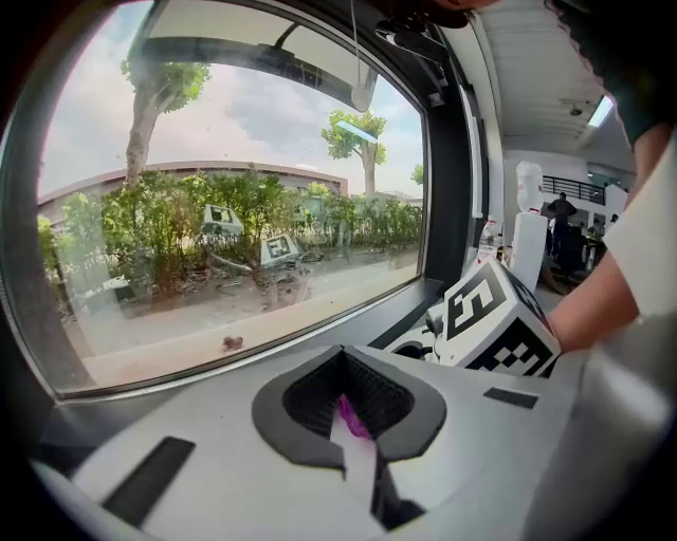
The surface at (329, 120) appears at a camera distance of 207 mm.
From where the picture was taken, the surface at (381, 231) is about 341 mm away.
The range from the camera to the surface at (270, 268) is 205 mm.
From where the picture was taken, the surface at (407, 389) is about 54 mm away.
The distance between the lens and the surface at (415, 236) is 446 mm.
